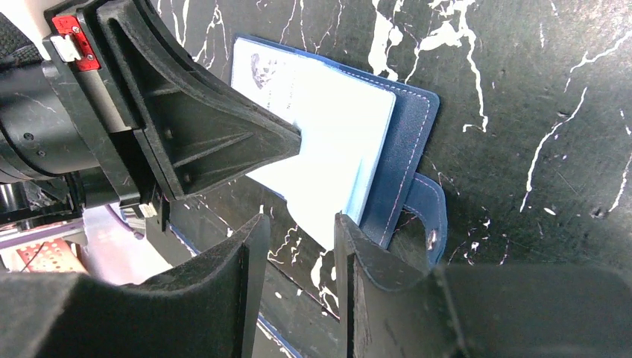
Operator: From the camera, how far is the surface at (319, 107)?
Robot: Depth: 7.6 in.
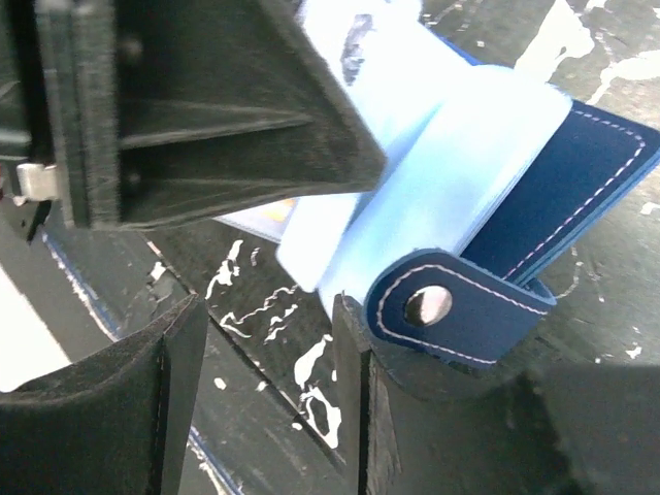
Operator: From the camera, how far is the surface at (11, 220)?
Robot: Depth: 12.7 in.
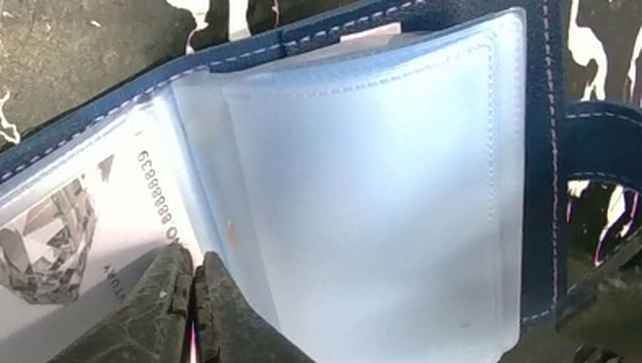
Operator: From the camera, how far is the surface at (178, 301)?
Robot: Depth: 4.7 in.
